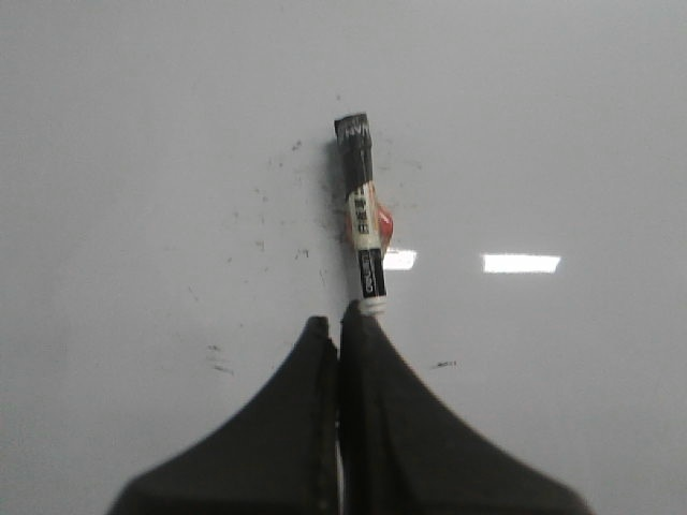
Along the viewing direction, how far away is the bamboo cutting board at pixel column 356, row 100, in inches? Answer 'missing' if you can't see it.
missing
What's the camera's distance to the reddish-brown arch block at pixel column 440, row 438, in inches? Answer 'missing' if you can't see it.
missing
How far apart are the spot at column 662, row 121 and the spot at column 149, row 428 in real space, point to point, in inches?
14.6 inches
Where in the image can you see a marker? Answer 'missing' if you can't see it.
column 364, row 220
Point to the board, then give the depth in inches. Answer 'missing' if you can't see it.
column 130, row 129, 12.8 inches
